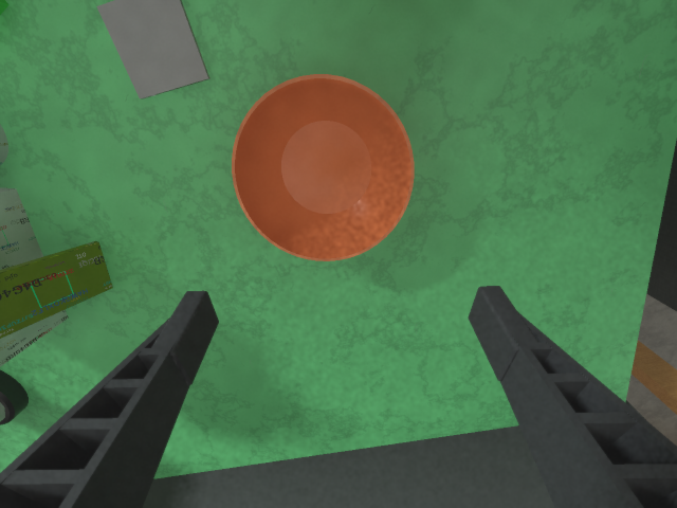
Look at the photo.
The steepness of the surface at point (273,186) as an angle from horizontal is 47°.
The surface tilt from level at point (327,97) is 55°.
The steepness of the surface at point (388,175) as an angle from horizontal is 52°.
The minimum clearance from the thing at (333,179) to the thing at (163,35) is 56 mm.
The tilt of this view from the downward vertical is 25°.
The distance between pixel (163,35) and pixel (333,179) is 150 mm.
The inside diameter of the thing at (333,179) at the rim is 116 mm.
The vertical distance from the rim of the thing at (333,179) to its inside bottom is 39 mm.
